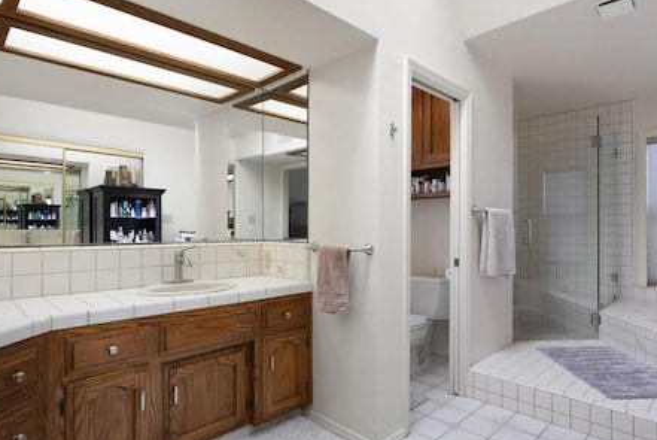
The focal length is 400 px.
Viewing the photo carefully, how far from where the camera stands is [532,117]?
380cm

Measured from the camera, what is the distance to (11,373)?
1.45 metres

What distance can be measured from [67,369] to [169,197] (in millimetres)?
1051

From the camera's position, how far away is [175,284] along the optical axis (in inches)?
91.7

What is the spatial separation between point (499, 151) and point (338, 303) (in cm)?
169

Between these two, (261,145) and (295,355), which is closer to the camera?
(295,355)

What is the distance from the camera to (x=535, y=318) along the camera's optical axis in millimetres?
3187

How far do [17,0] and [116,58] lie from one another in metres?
0.48

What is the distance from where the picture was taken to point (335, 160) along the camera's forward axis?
2237mm

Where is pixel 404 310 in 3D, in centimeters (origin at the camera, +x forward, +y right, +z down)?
(212, 42, 50)

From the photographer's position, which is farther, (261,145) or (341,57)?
(261,145)

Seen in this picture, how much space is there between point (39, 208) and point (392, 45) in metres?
1.86

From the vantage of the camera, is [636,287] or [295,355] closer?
[295,355]

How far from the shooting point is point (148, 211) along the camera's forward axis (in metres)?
2.37

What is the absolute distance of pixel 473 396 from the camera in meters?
2.50

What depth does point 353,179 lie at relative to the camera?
2125mm

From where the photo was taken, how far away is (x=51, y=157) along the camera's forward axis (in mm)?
2124

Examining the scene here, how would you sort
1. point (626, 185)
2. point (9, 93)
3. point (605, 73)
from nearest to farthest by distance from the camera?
point (9, 93) < point (605, 73) < point (626, 185)

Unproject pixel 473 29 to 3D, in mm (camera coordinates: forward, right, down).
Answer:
(2396, 906, -1182)

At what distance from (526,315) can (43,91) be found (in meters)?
3.50

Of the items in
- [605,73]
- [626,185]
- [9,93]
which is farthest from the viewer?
[626,185]

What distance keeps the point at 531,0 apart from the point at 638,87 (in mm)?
1700

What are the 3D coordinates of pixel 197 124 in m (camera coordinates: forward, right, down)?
(2.57, -0.77, -0.57)
